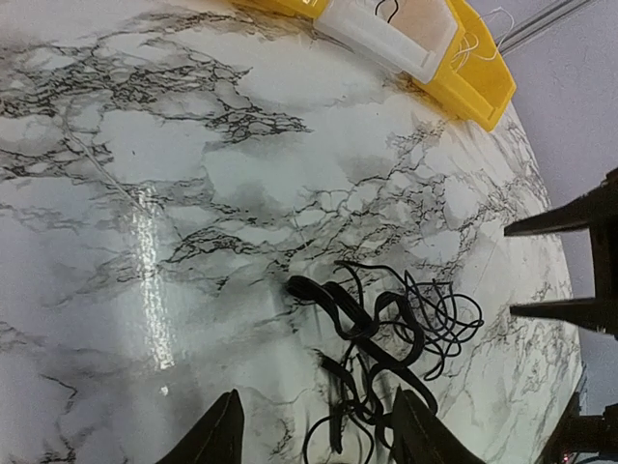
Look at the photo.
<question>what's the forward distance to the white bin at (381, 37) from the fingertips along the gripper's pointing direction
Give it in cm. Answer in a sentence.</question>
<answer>The approach-axis offset between the TCP and the white bin at (381, 37) is 21.3 cm.</answer>
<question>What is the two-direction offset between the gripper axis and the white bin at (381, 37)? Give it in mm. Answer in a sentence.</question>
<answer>The in-plane displacement from the gripper axis to the white bin at (381, 37) amounts to 53 mm to the right and 141 mm up.</answer>
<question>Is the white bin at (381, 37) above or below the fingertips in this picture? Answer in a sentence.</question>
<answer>The white bin at (381, 37) appears above the fingertips in the picture.</answer>
